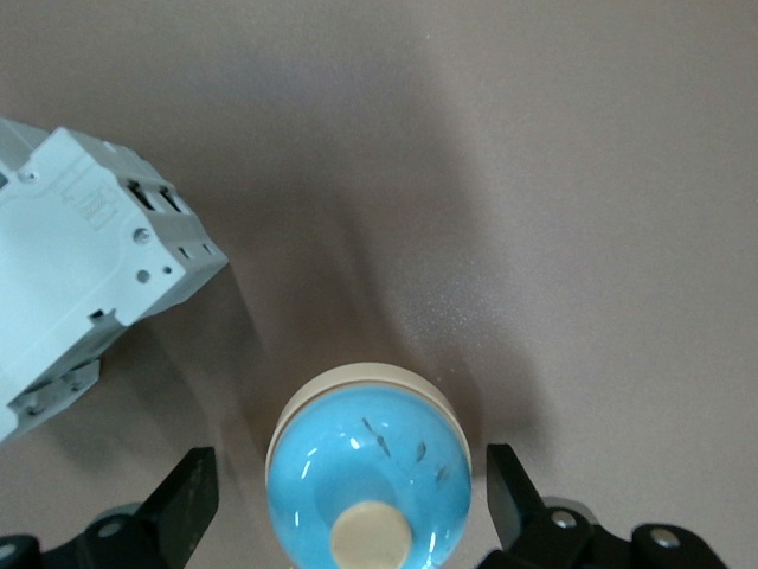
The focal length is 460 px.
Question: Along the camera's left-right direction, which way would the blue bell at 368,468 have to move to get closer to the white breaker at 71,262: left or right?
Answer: left

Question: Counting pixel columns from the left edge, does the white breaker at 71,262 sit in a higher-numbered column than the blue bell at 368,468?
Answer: no

